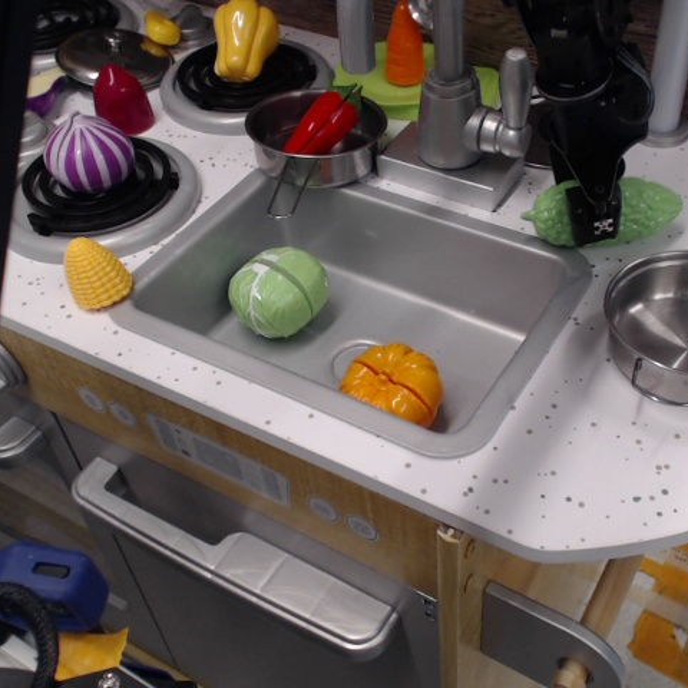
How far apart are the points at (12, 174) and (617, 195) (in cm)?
36.9
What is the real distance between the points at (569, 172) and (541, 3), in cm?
13.6
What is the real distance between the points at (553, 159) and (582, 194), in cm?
6.8
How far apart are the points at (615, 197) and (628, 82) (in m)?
0.064
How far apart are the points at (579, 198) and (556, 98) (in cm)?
6.1
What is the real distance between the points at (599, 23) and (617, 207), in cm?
11.3
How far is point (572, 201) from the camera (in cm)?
48.4
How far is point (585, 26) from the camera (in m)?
0.417
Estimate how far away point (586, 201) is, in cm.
48.3
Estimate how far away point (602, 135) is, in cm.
47.6
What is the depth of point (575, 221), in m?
0.496
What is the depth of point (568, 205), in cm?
49.4
